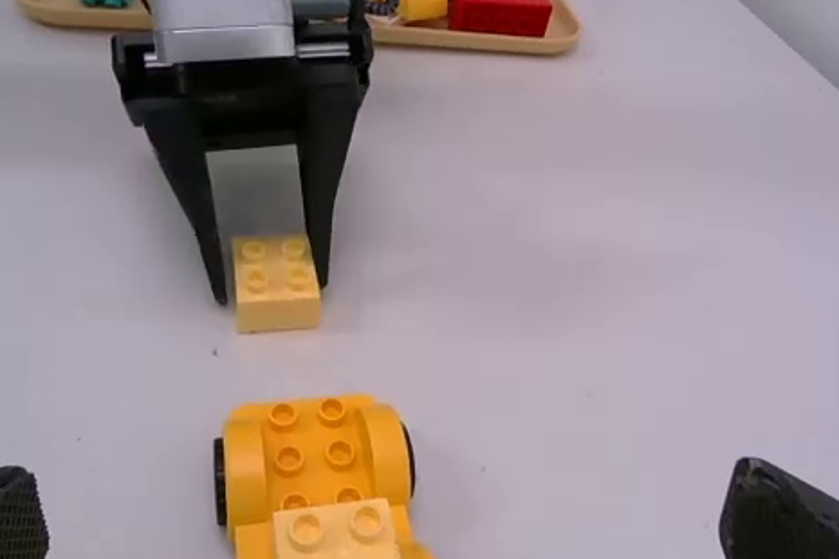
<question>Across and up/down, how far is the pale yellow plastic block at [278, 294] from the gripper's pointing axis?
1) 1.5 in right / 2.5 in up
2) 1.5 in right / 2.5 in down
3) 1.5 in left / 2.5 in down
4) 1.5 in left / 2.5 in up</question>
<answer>3) 1.5 in left / 2.5 in down</answer>
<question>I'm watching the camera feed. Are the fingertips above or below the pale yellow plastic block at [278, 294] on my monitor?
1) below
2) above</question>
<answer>1) below</answer>
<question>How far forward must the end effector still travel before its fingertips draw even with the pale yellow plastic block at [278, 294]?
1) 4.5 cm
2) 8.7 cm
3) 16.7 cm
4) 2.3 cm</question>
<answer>3) 16.7 cm</answer>
